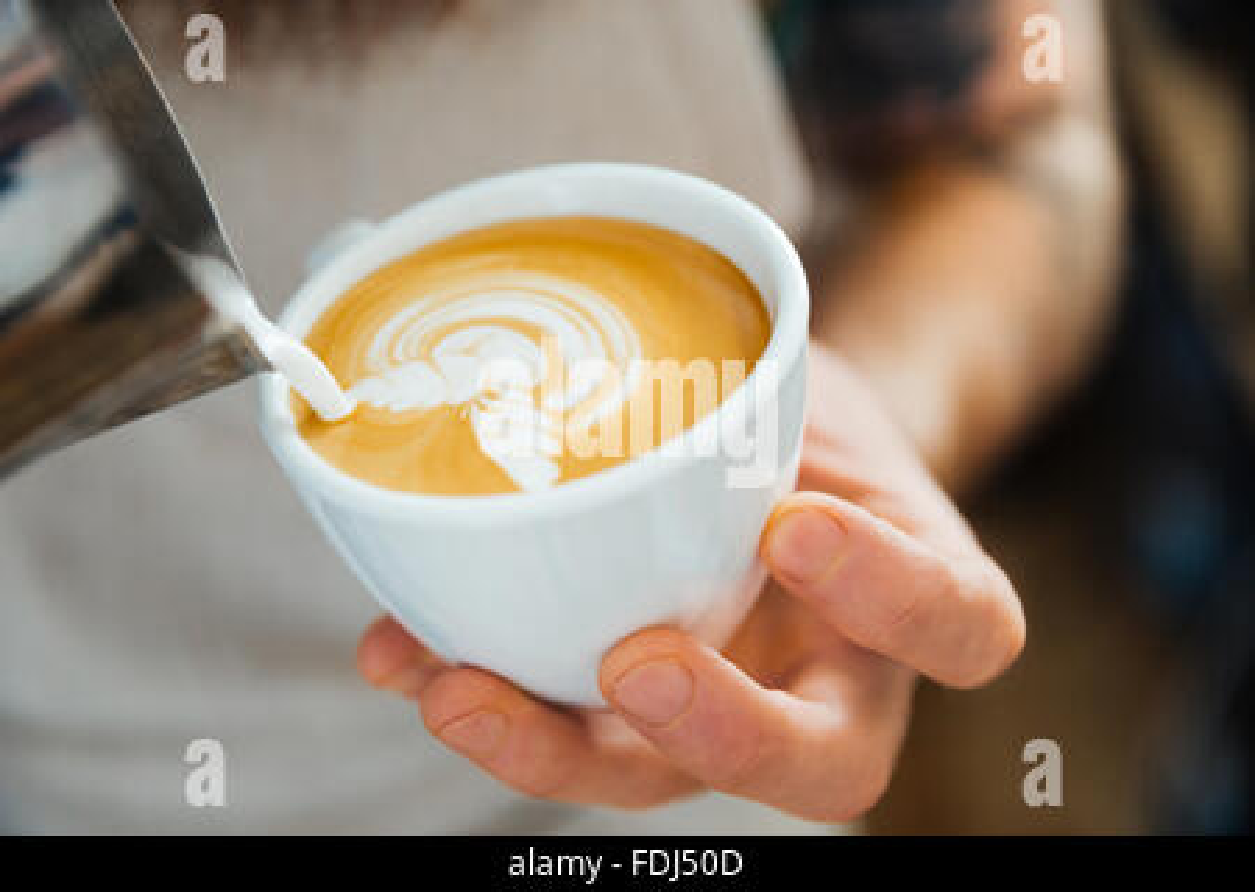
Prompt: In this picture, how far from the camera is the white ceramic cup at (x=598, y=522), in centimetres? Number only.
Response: 29.3

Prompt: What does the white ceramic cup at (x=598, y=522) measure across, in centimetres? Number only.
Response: 9.3

